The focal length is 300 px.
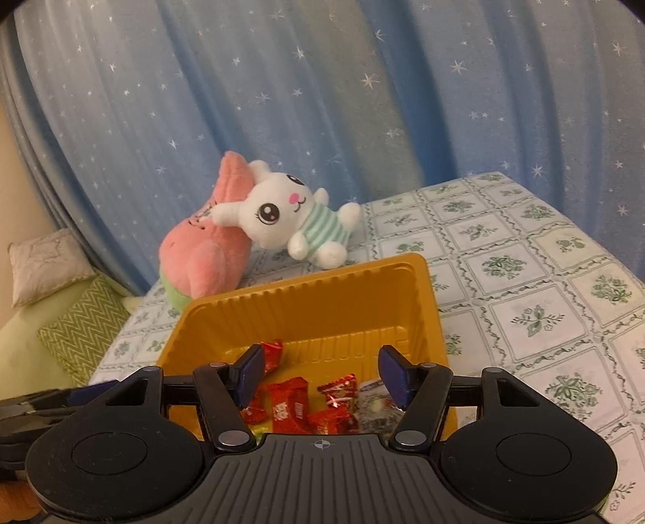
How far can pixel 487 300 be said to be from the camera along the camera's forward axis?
0.886ft

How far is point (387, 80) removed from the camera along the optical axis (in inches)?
16.63

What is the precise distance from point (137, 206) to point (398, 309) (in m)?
0.996

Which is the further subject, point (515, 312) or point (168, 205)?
point (168, 205)

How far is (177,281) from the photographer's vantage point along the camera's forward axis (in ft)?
1.238

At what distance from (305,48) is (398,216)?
398 millimetres

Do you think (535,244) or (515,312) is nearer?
(515,312)

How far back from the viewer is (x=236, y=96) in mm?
561

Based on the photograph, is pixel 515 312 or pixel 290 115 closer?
pixel 515 312

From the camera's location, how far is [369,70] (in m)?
0.416

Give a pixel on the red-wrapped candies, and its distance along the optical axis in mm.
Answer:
(290, 407), 223 mm

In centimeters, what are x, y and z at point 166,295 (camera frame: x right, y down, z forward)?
(-31.7, 3.4, 55.6)

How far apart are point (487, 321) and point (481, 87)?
18.31 inches

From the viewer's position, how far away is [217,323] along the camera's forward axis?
33.3 cm

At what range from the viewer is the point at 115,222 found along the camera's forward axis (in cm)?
100.4

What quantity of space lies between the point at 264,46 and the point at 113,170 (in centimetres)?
71.4

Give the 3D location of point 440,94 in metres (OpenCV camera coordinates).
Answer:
(0.233, -0.361, 0.479)

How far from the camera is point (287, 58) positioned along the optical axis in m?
0.507
